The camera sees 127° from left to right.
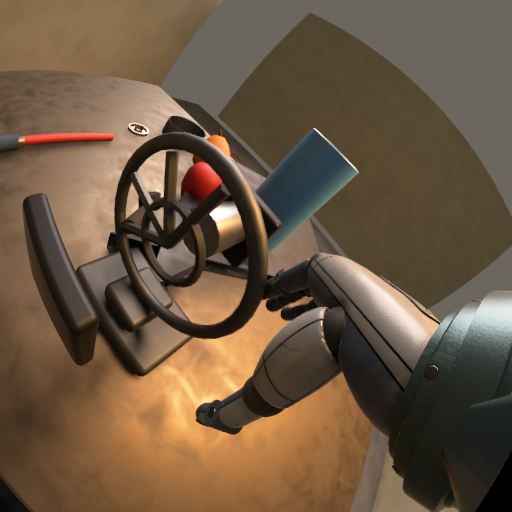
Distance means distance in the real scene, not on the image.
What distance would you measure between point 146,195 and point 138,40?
2.989 m

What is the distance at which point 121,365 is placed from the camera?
0.246m

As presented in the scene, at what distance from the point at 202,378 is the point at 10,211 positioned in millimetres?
424

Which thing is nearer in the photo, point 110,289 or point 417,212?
point 110,289

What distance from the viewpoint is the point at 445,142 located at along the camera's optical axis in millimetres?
2361

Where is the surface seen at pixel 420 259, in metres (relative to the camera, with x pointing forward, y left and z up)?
(3.113, -2.692, -0.057)

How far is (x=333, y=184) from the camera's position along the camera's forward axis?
1.136 feet

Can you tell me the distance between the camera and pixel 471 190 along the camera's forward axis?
235.7 centimetres

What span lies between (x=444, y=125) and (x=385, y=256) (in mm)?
2406

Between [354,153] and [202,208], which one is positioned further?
[354,153]

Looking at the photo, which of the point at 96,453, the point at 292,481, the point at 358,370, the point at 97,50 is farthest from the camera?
the point at 97,50

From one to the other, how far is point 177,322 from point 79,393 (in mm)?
164

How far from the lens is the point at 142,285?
26.9cm

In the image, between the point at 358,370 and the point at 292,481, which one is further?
the point at 292,481

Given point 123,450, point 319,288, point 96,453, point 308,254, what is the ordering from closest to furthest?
point 319,288 → point 96,453 → point 123,450 → point 308,254

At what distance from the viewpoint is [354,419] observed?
44.4 centimetres

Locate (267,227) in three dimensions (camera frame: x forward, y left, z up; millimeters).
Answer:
(285, -14, 35)

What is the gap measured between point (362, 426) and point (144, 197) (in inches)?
26.84

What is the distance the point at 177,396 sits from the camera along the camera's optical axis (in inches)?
10.58

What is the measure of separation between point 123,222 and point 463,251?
4.287 m

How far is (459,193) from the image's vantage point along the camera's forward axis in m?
2.487

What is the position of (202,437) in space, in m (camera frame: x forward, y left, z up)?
(0.248, 0.075, -0.255)

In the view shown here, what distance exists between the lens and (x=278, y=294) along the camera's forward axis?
0.569 feet
